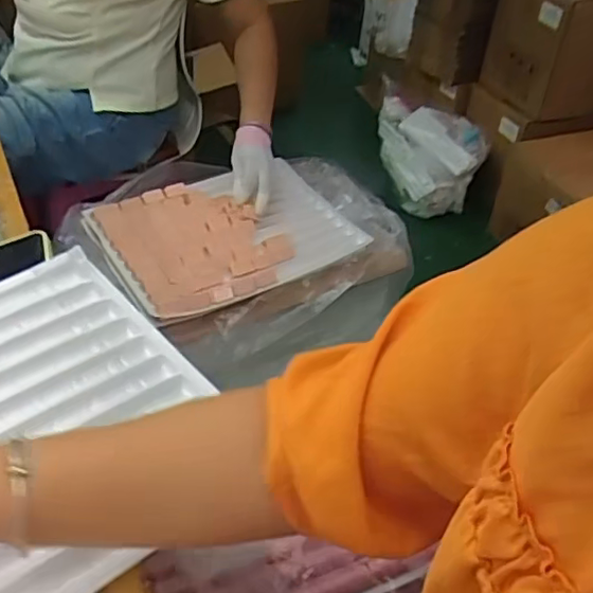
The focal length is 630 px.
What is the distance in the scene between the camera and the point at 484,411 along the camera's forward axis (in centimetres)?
26.5

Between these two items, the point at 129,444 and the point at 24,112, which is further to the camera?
the point at 24,112

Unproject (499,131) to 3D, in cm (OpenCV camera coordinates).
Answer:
(64.7, -52.6, 201.6)

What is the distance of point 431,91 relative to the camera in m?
2.231

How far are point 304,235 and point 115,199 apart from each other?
332 millimetres

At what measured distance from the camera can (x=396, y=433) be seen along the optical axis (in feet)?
0.981

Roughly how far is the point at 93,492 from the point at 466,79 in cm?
210.5

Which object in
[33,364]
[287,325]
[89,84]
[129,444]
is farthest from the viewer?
[89,84]

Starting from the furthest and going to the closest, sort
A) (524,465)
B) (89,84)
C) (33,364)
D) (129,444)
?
(89,84), (33,364), (129,444), (524,465)

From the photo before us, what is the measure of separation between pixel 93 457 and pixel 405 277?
82.8cm

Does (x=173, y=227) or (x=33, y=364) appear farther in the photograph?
(x=173, y=227)

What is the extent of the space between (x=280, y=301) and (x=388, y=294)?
8.76 inches

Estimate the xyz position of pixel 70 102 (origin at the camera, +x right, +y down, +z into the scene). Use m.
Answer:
(-0.396, -0.340, 1.106)

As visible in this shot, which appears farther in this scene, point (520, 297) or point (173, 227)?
point (173, 227)

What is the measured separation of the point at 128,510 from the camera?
1.132 ft

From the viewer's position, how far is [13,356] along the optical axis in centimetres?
54.9

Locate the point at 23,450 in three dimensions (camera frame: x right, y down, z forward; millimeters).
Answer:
(-143, 81, 330)

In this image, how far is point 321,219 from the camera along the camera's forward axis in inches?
44.28

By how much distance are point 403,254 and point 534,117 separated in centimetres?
109.3

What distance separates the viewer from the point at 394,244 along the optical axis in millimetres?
1084

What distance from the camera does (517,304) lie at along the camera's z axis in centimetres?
24.5

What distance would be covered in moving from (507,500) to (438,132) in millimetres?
1984

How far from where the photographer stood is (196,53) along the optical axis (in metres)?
1.822
